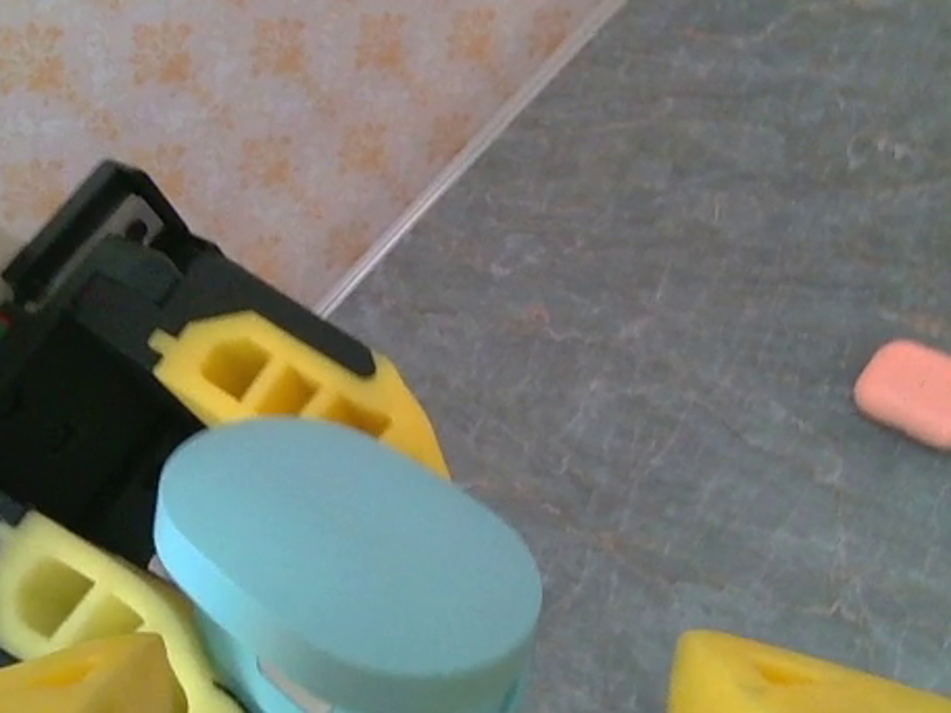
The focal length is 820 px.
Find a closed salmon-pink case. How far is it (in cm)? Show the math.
Pixel: (927, 390)
Edges: (908, 437), (948, 352)
Size in pixels = √((948 - 908)² + (437 - 352)²) = 94 px
True size ≈ 4.7 cm
Depth = focal length × true size / size in pixels = 820 × 4.7 / 94 = 41.0 cm
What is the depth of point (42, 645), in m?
0.12
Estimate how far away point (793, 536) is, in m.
0.42
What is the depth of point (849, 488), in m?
0.42
